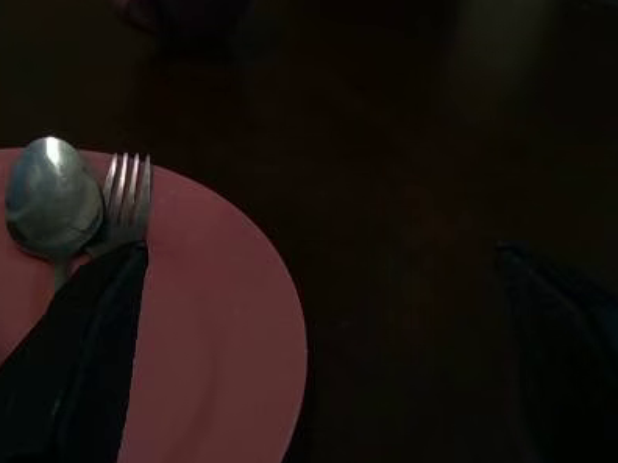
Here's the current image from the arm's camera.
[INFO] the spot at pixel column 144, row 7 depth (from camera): 0.377 m
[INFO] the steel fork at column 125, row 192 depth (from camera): 0.266 m
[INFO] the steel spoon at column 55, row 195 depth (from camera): 0.235 m
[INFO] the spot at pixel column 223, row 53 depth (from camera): 0.423 m
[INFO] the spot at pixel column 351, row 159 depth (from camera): 0.340 m
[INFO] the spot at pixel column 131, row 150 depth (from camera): 0.320 m
